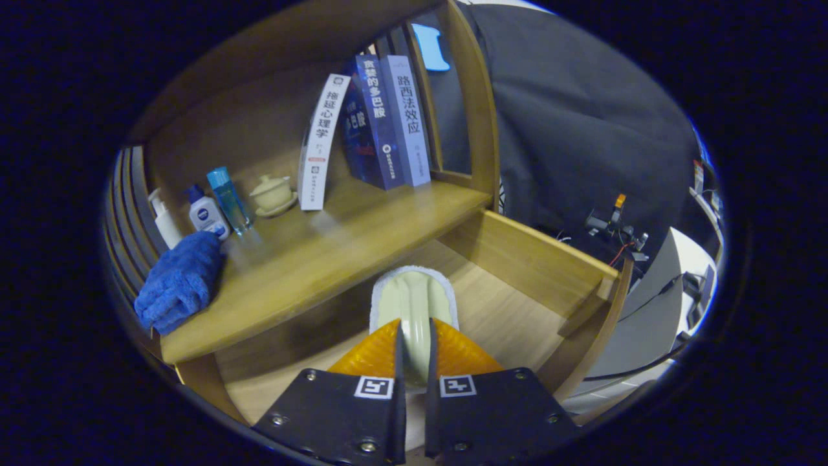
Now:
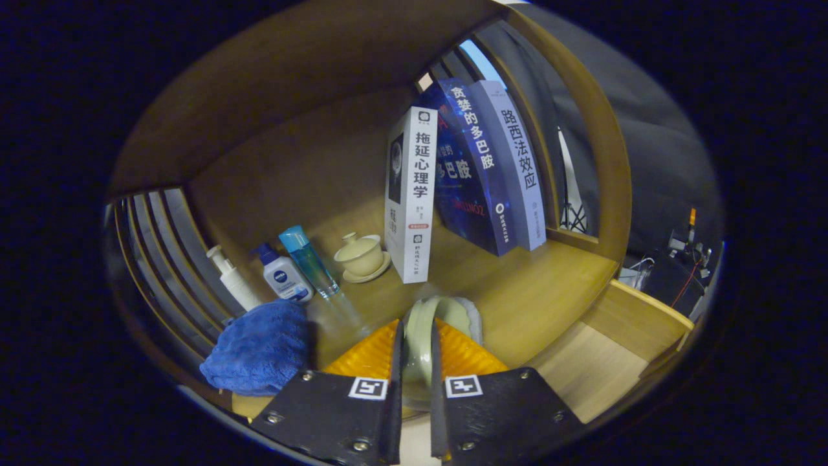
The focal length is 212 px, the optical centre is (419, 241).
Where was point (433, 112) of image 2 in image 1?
[346, 78]
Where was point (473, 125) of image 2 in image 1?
[373, 87]
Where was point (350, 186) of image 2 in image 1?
[273, 138]
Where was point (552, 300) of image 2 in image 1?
[418, 216]
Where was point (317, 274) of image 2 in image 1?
[235, 213]
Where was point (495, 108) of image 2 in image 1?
[393, 74]
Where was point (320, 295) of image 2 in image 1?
[235, 232]
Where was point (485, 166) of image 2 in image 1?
[377, 115]
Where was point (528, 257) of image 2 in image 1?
[412, 192]
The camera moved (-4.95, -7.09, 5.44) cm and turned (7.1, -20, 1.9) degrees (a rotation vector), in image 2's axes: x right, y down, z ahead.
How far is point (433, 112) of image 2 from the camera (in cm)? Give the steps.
Same point in image 1: (346, 78)
Lens distortion: too large to triangulate
Estimated depth ~ 20.7 cm
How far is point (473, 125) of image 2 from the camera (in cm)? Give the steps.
Same point in image 1: (373, 87)
Lens distortion: too large to triangulate
Estimated depth ~ 19.7 cm
